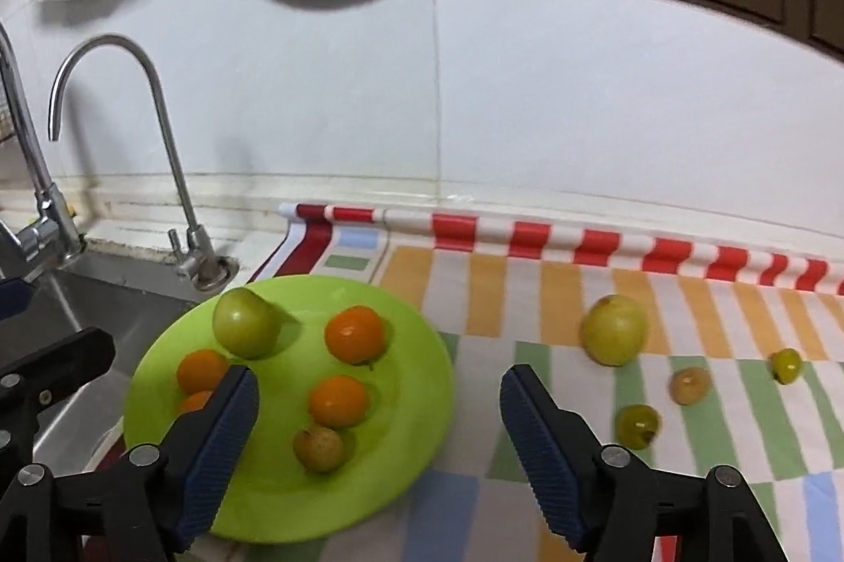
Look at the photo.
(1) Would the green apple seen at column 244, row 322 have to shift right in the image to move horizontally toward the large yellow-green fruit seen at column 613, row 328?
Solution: Yes
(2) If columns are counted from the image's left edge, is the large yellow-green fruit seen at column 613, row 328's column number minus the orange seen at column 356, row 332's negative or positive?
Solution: Positive
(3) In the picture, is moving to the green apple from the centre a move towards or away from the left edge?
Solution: Towards
